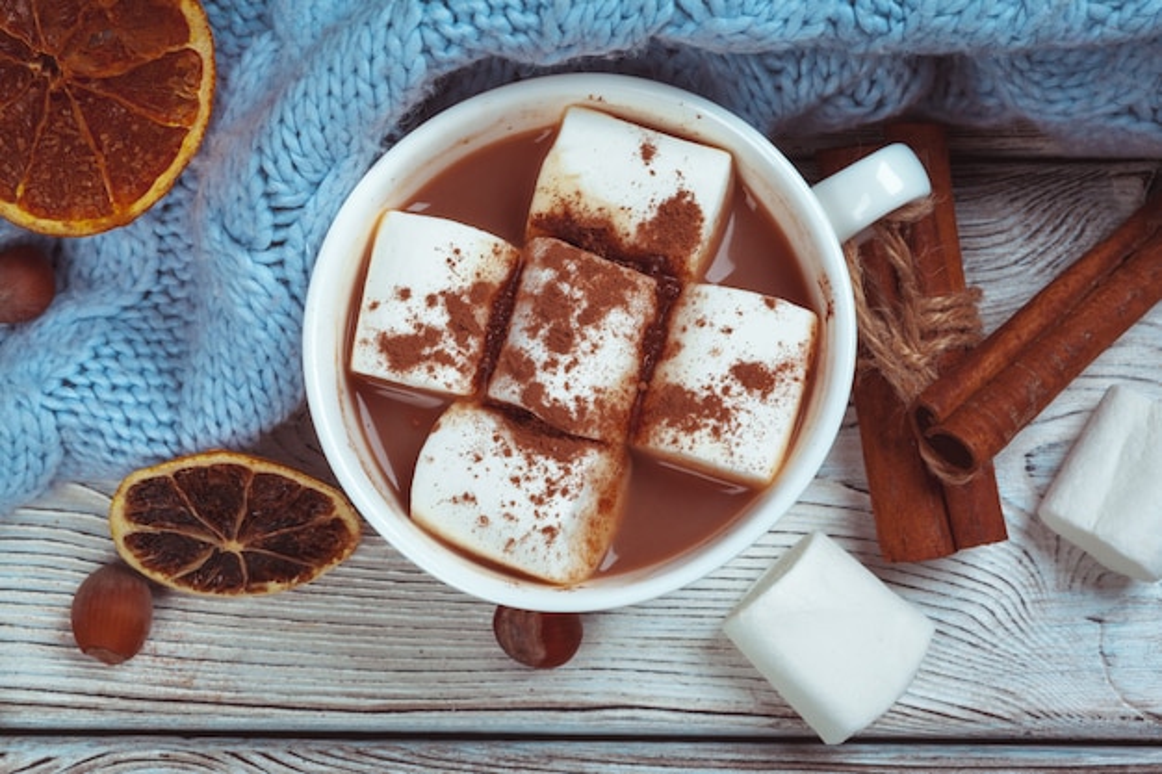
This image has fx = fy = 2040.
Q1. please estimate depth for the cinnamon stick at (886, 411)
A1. About 0.385 m

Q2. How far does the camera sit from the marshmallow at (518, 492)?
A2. About 0.348 m

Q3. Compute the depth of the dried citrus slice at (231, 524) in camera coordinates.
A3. About 0.381 m

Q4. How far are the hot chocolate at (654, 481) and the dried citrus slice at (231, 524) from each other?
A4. About 0.083 m

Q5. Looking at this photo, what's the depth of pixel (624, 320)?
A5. About 0.349 m

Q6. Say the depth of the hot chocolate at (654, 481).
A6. About 0.356 m

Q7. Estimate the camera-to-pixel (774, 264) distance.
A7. About 0.359 m

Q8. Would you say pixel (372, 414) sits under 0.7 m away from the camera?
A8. Yes

